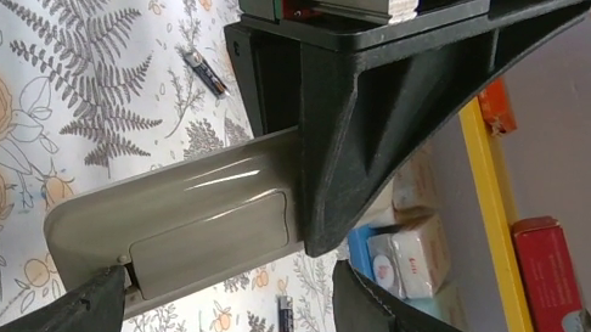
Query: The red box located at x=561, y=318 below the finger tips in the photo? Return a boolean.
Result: True.
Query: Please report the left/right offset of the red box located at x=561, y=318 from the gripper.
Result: Right: 31.4 centimetres.
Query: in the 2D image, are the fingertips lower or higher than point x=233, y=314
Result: Higher.
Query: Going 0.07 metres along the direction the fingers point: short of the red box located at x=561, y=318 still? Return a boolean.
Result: True
